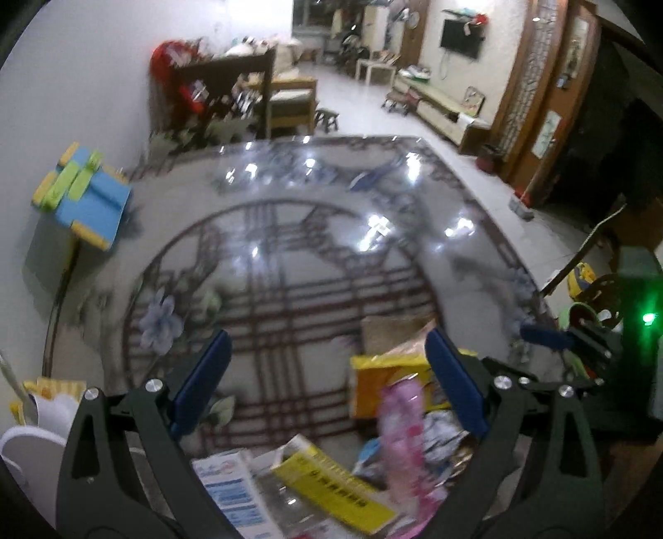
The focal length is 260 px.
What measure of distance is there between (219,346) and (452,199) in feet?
1.682

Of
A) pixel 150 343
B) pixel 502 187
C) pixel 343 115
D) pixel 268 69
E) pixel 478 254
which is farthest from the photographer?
pixel 343 115

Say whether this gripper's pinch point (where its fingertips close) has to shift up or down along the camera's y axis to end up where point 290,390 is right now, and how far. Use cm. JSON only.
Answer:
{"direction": "down", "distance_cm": 10.6}

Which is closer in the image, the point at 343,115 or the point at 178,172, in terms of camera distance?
the point at 178,172

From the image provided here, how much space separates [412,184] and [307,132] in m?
1.926

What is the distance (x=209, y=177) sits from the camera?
1.524 feet

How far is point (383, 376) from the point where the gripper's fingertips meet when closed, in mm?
124

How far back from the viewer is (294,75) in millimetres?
2484

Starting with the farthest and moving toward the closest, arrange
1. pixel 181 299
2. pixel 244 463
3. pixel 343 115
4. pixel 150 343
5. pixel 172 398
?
pixel 343 115 → pixel 181 299 → pixel 150 343 → pixel 244 463 → pixel 172 398

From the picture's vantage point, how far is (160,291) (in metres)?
0.301

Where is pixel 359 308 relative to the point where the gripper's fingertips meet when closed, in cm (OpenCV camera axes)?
(3.7, 2.6, 18.4)

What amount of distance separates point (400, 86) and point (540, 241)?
2935mm

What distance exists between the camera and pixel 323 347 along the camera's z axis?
0.919 feet

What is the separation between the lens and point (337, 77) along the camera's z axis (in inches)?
155.69

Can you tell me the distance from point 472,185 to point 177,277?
2318 millimetres

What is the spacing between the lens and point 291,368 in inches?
10.30

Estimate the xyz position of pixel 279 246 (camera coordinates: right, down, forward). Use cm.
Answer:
(-7.3, -1.9, 36.6)

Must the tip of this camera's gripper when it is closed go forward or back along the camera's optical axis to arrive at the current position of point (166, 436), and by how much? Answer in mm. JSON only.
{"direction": "back", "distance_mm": 86}

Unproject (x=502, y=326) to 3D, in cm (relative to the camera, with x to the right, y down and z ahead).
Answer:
(25.7, 9.9, 30.6)

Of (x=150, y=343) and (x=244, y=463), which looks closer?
(x=244, y=463)

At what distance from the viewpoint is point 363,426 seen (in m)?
0.227

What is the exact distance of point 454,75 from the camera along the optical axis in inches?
94.07

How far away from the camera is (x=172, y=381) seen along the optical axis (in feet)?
0.231

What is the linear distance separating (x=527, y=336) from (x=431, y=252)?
0.718 ft

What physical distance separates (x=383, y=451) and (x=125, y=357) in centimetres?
32.3

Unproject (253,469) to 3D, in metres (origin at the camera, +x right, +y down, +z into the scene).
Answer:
(-0.077, 0.213, 0.184)

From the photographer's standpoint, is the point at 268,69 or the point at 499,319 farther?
the point at 268,69
